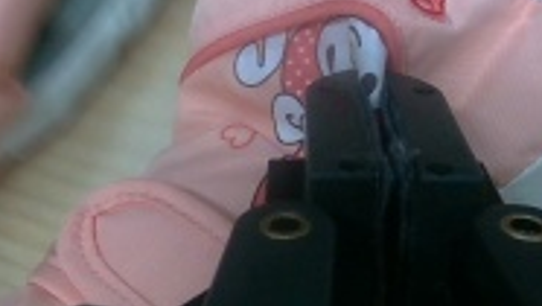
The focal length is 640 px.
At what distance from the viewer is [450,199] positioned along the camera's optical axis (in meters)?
0.076

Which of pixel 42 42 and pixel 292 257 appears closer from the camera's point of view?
pixel 292 257

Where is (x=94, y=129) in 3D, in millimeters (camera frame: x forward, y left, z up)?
(202, 55, 8)

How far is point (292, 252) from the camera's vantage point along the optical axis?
6.9cm

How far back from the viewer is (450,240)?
77 mm

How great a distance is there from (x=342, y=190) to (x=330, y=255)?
0.039ft

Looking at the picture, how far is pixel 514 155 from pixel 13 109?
134mm

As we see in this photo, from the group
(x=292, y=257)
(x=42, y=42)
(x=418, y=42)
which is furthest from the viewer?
(x=42, y=42)

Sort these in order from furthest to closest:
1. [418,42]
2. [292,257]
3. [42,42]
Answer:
[42,42]
[418,42]
[292,257]

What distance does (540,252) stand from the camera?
6.7 cm

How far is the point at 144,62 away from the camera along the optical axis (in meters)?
0.214

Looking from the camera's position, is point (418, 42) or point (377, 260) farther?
point (418, 42)

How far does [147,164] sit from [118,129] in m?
0.016

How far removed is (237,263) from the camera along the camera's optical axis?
0.221 ft

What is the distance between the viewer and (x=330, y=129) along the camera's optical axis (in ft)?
0.291

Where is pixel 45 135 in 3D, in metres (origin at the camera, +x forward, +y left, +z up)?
(0.198, 0.069, 0.006)

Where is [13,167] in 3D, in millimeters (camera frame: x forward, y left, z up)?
(198, 78, -4)

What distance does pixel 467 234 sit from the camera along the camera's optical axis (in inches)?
2.90

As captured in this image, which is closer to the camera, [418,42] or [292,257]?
[292,257]

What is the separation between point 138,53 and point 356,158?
0.149 metres

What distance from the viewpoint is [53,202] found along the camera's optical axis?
7.55 inches
